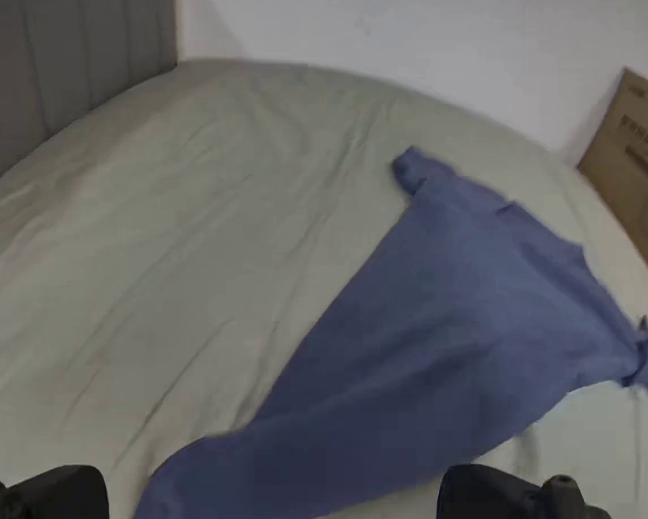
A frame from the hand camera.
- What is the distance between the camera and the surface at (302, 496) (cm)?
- 15.7 centimeters or so.
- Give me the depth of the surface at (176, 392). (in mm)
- Approximately 187 millimeters.
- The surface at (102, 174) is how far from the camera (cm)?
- The camera is 35.9 centimeters from the surface at (102, 174).
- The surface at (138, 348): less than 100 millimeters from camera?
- no
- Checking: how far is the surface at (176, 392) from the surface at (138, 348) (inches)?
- 1.9 inches or so.
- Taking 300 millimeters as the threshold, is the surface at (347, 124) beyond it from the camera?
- yes
